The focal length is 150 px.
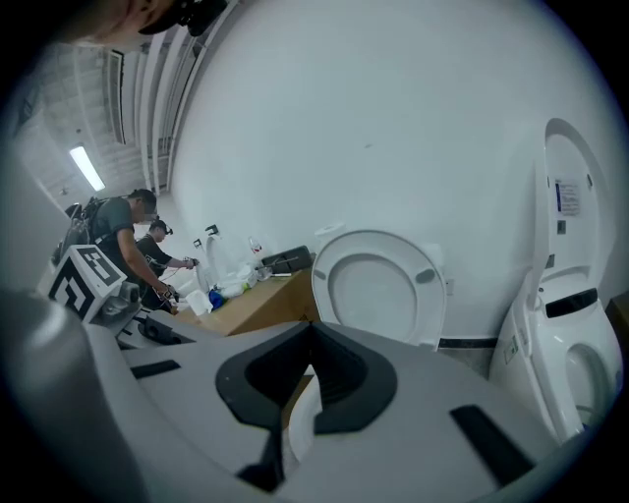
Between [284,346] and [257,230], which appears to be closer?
[284,346]

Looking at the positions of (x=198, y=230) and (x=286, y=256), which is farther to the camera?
(x=198, y=230)

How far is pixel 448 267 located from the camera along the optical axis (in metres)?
0.467

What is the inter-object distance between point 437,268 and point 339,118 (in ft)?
1.974

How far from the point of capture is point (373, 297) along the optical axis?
359 mm

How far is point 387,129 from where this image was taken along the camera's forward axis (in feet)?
1.297

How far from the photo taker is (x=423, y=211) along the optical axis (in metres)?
0.453

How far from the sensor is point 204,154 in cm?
107.2

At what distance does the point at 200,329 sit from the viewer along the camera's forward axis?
0.456m

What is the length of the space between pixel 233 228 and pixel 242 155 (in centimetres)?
65.8

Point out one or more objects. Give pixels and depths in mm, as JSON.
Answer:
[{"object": "raised lid", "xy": [379, 286], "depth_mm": 341}]

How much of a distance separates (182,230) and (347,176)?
144.44 inches

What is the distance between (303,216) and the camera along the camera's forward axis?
2.484 ft

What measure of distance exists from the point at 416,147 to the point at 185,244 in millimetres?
3969

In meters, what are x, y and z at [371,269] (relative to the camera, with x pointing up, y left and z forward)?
(-0.050, -0.134, 0.343)

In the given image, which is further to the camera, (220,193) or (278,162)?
(220,193)

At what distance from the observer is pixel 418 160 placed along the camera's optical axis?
391 mm

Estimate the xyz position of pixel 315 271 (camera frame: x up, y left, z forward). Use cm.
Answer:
(-6.7, -0.2, 43.2)
